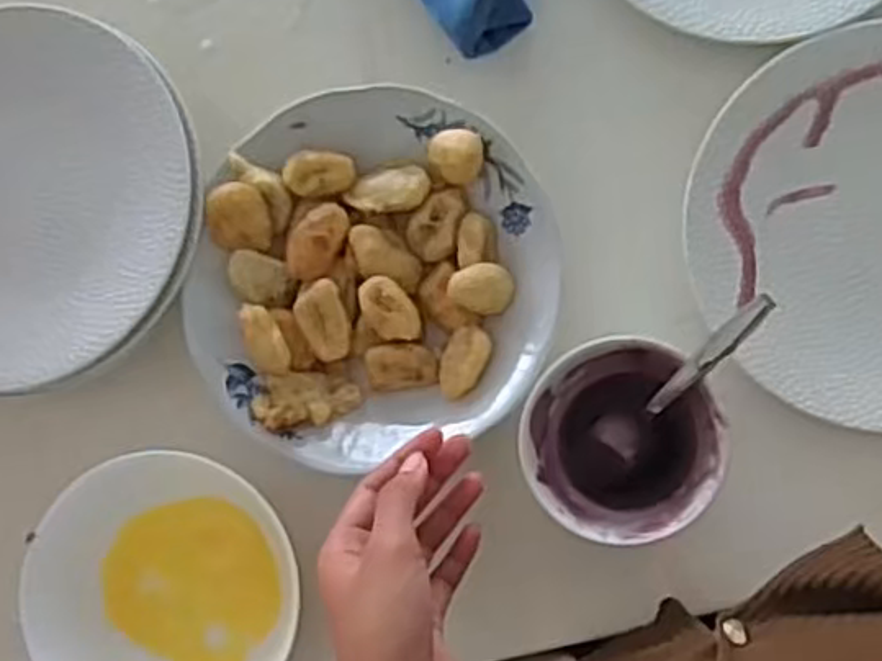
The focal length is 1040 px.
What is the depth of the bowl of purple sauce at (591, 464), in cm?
52.5
